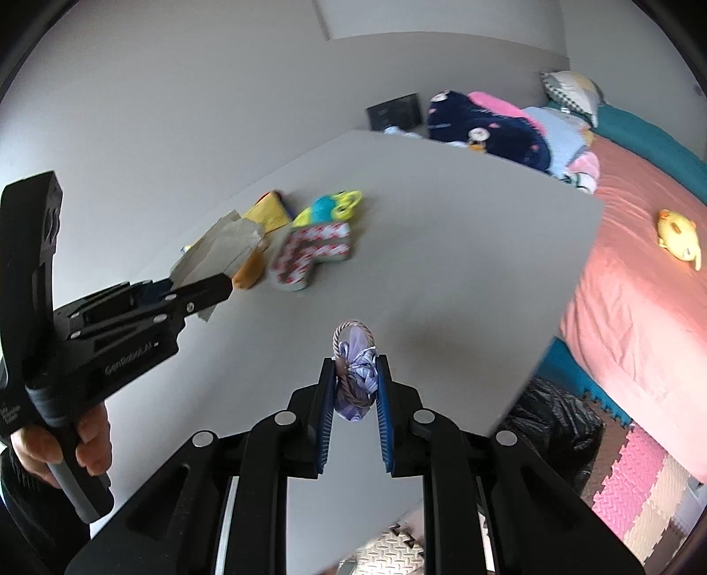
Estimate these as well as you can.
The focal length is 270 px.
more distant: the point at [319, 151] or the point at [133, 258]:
The point at [319, 151].
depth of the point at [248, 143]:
16 in.
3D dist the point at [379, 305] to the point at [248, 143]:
16 in.
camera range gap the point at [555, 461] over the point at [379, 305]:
13 in.
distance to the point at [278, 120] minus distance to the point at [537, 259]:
8 in.
